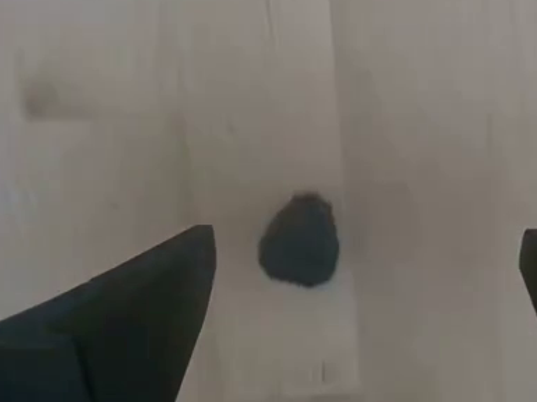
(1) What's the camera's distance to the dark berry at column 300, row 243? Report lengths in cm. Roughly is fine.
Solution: 14
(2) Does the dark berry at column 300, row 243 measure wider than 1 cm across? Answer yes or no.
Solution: Yes
